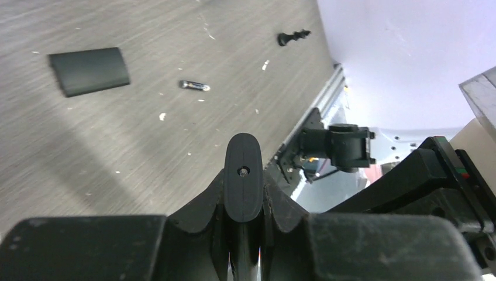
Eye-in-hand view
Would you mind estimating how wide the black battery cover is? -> 40 mm.
